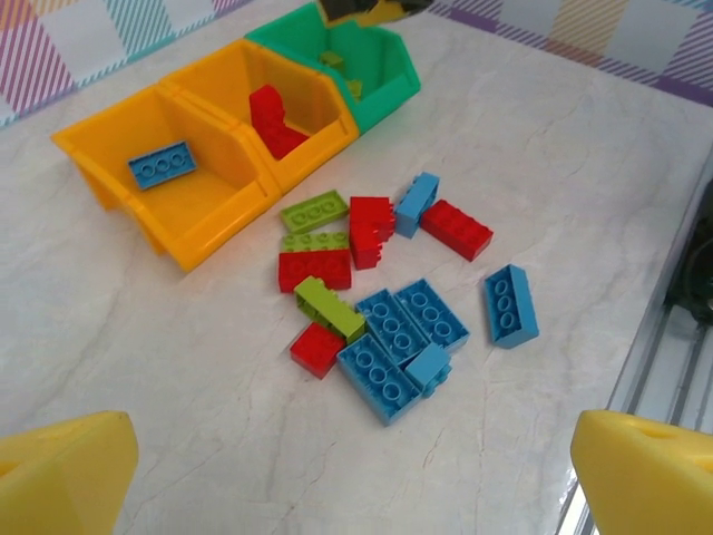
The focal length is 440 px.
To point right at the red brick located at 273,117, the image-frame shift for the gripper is up.
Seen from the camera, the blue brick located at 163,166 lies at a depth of 46.5 cm.
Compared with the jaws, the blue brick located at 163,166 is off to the left.
